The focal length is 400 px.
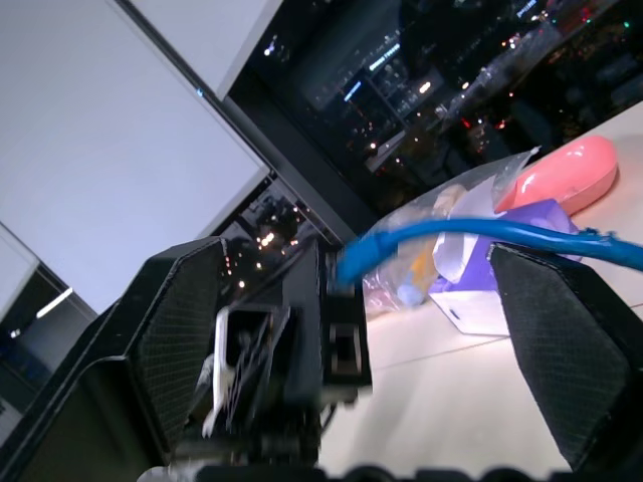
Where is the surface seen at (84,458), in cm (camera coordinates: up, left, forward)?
(-3.1, 3.3, 5.6)

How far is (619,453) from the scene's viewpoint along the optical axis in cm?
6.3

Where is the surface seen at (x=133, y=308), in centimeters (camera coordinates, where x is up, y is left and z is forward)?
(-1.1, 3.0, 6.5)

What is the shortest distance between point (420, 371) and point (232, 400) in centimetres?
31.5

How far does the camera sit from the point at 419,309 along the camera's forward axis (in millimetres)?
542

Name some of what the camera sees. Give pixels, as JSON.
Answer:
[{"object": "cable", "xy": [483, 230]}]

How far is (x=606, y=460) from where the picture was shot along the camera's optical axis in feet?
0.212

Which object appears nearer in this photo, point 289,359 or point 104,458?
point 104,458

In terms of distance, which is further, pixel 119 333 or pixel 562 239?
pixel 562 239

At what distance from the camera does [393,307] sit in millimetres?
582

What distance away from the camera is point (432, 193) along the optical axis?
71.0 cm

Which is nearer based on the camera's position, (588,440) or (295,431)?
(588,440)

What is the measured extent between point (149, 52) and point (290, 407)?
0.996 m

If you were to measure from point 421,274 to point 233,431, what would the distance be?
1.350ft

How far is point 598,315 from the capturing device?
2.55 inches

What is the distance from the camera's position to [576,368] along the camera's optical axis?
69 millimetres

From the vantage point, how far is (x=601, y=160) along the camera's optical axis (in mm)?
457

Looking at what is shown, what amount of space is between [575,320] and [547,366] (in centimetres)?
1.4
